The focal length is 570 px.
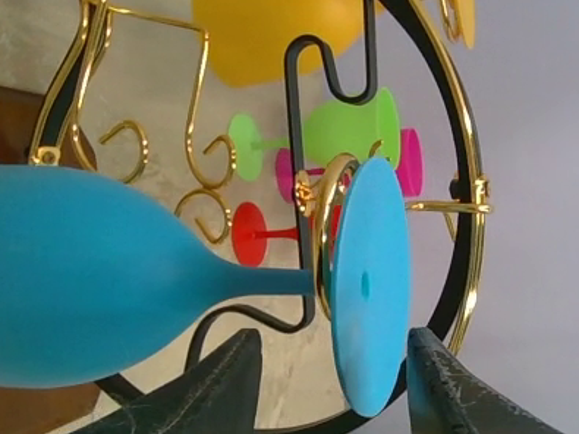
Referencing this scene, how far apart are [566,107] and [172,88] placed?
1.748 ft

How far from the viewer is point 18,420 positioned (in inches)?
13.91

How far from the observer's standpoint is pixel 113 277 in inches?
6.98

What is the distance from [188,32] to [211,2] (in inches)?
8.13

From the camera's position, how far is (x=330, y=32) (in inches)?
14.48

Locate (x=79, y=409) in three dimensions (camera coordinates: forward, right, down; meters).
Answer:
(0.396, -0.139, 0.130)

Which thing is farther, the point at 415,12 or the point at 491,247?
the point at 491,247

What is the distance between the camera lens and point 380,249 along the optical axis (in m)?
0.169

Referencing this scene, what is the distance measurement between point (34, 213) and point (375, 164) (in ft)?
0.339

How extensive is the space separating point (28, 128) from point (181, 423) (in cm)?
34.1

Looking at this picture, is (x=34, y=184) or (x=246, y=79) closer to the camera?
(x=34, y=184)

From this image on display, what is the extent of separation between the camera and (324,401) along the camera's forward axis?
0.797 m

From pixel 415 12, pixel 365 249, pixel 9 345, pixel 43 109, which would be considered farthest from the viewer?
pixel 43 109

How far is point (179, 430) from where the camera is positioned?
0.083 m

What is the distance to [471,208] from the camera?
0.767 feet

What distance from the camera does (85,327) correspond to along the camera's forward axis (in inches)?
7.04

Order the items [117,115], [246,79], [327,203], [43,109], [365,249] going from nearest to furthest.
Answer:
[327,203] < [365,249] < [43,109] < [246,79] < [117,115]

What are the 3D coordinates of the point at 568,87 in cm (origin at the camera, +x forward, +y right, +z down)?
(75.2, 38.5, -18.1)

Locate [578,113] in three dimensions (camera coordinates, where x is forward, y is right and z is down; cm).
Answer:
(74.6, 39.7, -14.4)

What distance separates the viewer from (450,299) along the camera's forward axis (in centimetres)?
24.4

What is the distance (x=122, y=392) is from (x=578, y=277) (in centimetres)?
64.2

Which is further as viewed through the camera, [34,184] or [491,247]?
[491,247]

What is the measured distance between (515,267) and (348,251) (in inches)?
28.18
